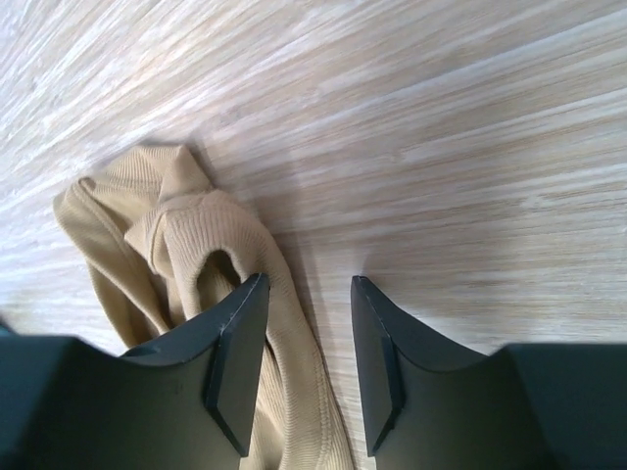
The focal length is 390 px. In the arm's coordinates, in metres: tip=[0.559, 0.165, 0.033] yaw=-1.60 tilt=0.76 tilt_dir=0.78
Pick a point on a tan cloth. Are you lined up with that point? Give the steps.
Tan cloth: at (167, 242)
Where the gripper would land if it went straight down: (324, 269)
Gap right in the picture ≈ -0.054 m
Gap up in the picture ≈ 0.010 m
Picture right, in the arm's axes = (cos(yaw), sin(yaw)) = (cos(-1.60), sin(-1.60)) = (-0.029, -1.000)
Picture up, in the arm's axes = (-sin(yaw), cos(yaw)) = (1.000, -0.029)
Move = gap right * picture right + gap up * picture up = -0.054 * (-0.029, -1.000) + 0.010 * (1.000, -0.029) = (0.012, 0.054) m
Goal = tip + move = (0.559, 0.165) + (0.012, 0.054) = (0.571, 0.219) m
Length of the move = sqrt(0.012^2 + 0.054^2) = 0.055 m
Lined up (within 0.02 m)? 0.055 >= 0.02, so no
